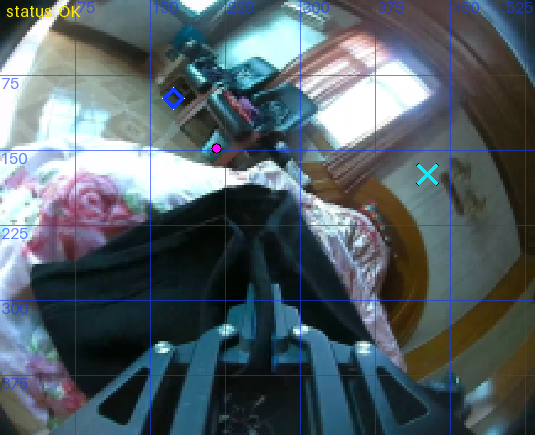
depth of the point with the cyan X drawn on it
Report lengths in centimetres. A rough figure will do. 151 cm.
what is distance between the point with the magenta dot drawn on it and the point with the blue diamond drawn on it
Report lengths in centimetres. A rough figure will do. 111 cm.
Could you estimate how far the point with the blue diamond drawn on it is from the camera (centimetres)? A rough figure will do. 195 cm.
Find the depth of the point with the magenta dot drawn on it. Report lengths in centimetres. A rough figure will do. 164 cm.
